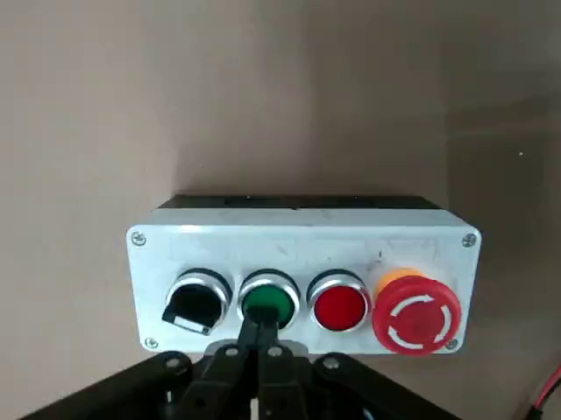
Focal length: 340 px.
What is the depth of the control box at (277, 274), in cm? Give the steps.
Physical span ≈ 16.8 cm
Endpoints: (130, 273), (474, 276)
Apparent span = √((474 - 130)² + (276 - 273)²) = 344 px
Distance from the camera = focal length × physical span / apparent span = 340 × 16.8 / 344 = 16.6 cm
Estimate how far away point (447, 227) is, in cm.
16.0
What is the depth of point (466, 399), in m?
0.27
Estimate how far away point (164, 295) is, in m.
0.17
